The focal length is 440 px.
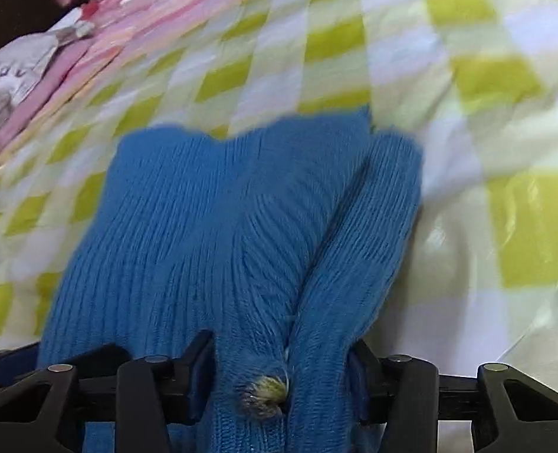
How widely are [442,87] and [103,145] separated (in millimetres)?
344

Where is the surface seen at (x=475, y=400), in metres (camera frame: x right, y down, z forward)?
(0.042, 0.037, 0.082)

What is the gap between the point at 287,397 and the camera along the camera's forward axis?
12.5 cm

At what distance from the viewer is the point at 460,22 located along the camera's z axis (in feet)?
0.973

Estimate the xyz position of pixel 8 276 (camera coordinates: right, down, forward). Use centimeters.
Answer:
(-26.1, 4.8, 36.7)

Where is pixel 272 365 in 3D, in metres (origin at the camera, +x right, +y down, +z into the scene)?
(-0.002, 0.042, 0.129)

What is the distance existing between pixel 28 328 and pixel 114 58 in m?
0.615

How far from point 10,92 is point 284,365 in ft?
2.998

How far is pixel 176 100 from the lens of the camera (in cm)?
42.0

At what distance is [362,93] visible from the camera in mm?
290

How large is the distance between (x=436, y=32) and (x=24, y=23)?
1.447 metres

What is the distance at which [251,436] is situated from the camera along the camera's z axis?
12.1 centimetres

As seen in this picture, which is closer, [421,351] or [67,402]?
[67,402]

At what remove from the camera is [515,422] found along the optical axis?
0.063 meters

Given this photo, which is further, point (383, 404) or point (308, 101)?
point (308, 101)

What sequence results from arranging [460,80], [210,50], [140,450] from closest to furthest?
[140,450], [460,80], [210,50]

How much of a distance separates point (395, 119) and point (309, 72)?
0.360ft

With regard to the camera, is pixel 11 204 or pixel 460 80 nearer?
pixel 460 80

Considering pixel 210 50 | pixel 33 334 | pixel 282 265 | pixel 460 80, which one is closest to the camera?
pixel 282 265

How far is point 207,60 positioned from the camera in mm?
452

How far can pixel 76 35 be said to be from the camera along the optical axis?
918 millimetres

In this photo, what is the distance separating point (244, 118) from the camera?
0.335 metres

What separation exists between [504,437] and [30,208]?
18.96 inches
